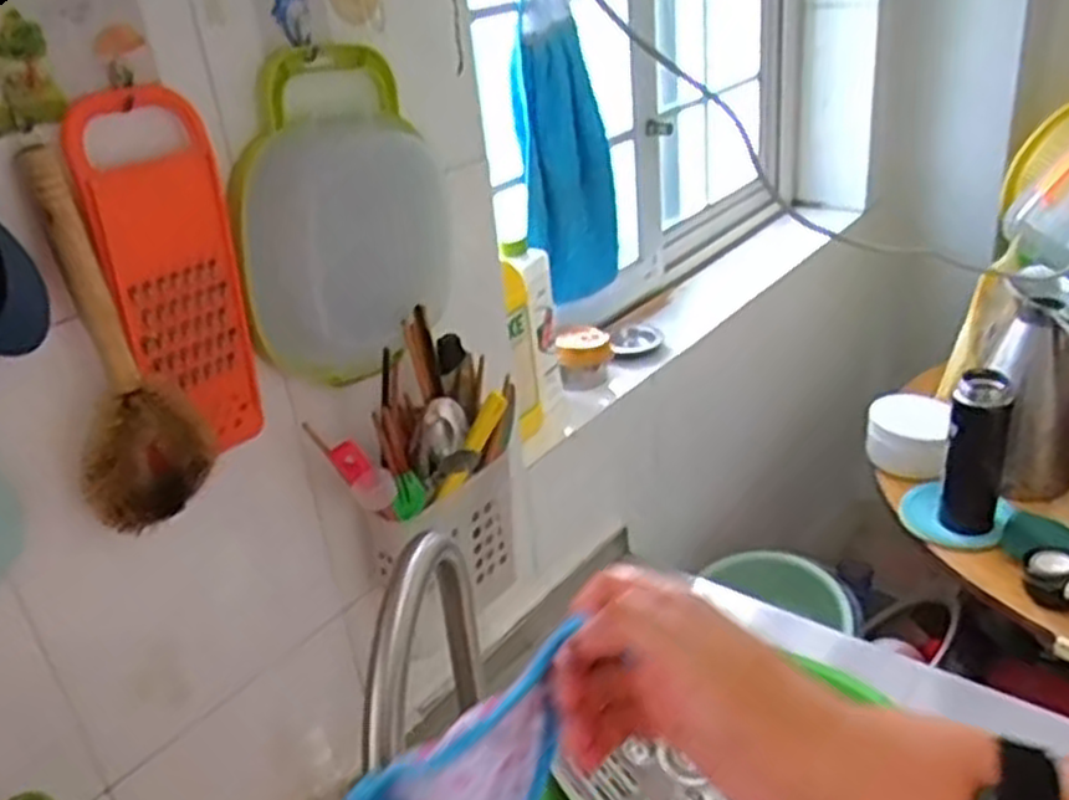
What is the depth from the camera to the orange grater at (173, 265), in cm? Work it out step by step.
Opposite edges: (114, 87), (236, 447)
Actual span across the view ≈ 23.7 cm
Span in the image = √((236 - 114)² + (447 - 87)²) = 380 px
Focal length ≈ 930 px
Depth = focal length · actual span / span in the image = 930 · 23.7 / 380 = 58.0 cm
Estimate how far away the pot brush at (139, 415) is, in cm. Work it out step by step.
Opposite edges: (50, 142), (129, 532)
Actual span across the view ≈ 23.1 cm
Span in the image = √((129 - 50)² + (532 - 142)²) = 398 px
Depth = focal length · actual span / span in the image = 930 · 23.1 / 398 = 54.0 cm
